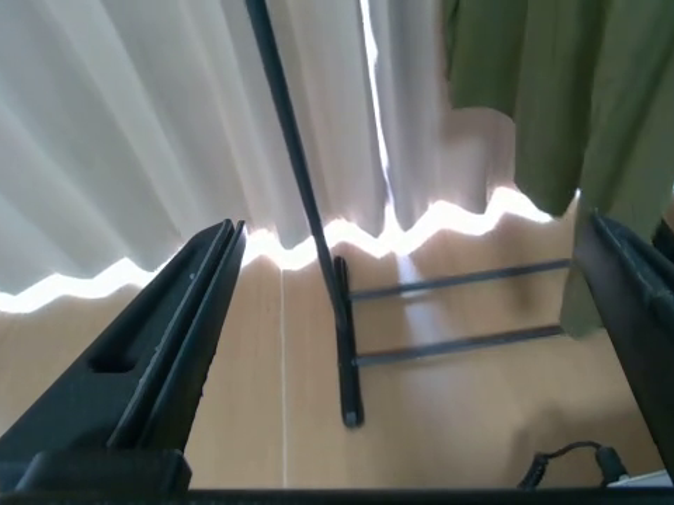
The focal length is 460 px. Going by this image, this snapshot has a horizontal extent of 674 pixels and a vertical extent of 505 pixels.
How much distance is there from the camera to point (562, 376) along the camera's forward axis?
832 millimetres

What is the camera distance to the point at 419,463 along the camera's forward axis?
0.79 meters

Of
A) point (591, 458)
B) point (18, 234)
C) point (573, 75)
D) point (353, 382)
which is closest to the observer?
point (573, 75)

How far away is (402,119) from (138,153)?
0.53m

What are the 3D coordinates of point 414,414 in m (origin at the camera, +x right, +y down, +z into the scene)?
(0.144, 0.299, 0.844)

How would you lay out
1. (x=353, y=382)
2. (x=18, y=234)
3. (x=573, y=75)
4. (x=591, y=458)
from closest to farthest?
(x=573, y=75) < (x=591, y=458) < (x=353, y=382) < (x=18, y=234)

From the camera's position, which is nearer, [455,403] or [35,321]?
[455,403]

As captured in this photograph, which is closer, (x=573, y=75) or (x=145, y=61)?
(x=573, y=75)

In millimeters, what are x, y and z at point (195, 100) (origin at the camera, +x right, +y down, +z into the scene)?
(-258, -281, 866)

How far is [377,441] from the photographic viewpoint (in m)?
0.83

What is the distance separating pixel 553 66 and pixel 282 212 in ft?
2.24

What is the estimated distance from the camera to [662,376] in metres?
0.11

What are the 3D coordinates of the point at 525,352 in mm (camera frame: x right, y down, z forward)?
(369, 196, 875)

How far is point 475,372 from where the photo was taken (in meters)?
0.87

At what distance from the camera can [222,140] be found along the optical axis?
0.95 metres

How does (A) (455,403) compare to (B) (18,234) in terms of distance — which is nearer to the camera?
(A) (455,403)

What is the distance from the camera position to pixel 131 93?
82.9 centimetres

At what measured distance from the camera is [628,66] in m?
0.37

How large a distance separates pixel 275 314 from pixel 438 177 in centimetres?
48.2

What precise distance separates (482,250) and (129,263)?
0.85 m

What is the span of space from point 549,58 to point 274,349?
75.1cm

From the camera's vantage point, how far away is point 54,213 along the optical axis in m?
1.03

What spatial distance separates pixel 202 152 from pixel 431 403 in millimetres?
662
